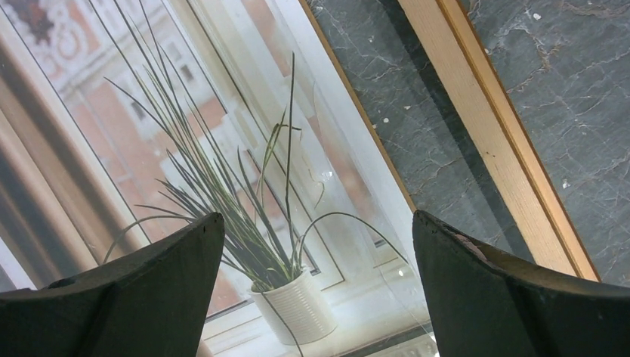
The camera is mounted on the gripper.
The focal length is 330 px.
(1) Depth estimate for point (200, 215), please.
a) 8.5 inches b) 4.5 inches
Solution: a)
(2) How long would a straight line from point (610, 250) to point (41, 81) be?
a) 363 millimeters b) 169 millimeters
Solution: a)
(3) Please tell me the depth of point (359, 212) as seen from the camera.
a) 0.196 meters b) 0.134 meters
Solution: a)
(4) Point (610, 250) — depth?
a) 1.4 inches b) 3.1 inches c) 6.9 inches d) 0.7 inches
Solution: c)
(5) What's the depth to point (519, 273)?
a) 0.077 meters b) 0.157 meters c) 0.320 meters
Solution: a)
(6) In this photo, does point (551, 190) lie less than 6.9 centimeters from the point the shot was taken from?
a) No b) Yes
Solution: a)
